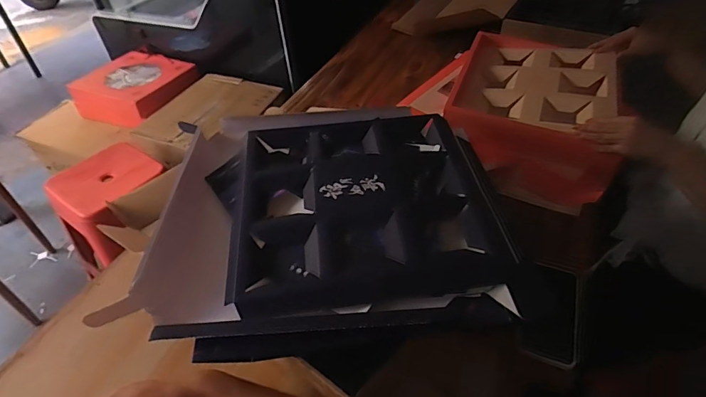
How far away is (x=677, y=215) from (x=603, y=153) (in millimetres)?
191

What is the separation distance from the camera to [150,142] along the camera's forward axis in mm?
1629

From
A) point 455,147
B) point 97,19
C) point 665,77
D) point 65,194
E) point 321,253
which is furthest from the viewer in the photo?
point 97,19

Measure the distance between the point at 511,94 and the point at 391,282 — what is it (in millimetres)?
607

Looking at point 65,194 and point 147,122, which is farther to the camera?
point 147,122

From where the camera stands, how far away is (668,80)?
0.921m

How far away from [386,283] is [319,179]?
184mm

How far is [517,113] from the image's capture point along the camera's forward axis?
2.844 ft

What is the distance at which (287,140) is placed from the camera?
28.87 inches

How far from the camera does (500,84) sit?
0.983 m

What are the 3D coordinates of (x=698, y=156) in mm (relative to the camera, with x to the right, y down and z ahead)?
(575, -69, 721)

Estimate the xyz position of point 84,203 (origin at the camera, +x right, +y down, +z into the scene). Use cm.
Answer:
(-84.4, 1.5, 136.2)

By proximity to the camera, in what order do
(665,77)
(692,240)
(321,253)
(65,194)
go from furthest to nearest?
(65,194) → (665,77) → (692,240) → (321,253)

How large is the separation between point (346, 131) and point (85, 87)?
183.4 centimetres

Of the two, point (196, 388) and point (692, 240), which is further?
point (692, 240)

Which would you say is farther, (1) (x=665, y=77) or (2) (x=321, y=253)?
(1) (x=665, y=77)

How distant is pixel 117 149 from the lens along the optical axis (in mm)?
1558

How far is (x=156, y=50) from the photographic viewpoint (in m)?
2.151

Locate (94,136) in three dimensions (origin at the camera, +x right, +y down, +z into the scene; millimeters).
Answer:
(-1220, -294, 2044)

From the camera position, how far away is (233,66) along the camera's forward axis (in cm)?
207.2

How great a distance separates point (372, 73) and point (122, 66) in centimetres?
157.1

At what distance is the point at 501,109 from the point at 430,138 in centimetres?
31.0

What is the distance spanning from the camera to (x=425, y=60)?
1.210m
